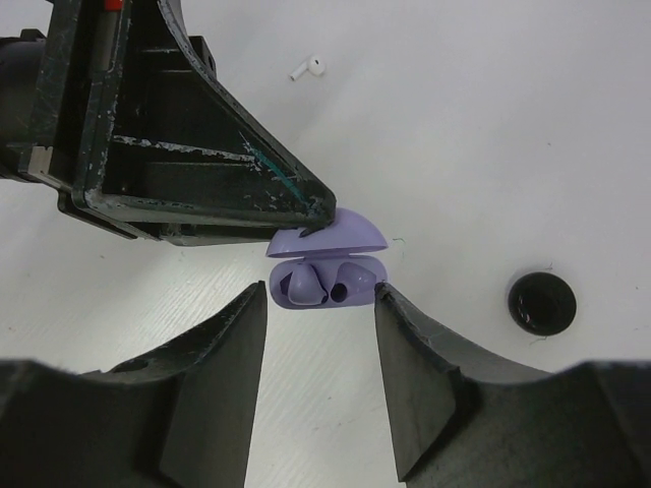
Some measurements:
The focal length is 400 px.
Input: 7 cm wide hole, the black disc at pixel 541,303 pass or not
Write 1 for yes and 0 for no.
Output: 1
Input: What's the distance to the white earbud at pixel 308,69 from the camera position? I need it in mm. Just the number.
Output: 348
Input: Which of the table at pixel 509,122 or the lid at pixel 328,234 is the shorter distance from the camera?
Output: lid
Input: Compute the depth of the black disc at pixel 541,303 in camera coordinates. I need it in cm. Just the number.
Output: 29.8
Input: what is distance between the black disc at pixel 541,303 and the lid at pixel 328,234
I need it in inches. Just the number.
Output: 9.0
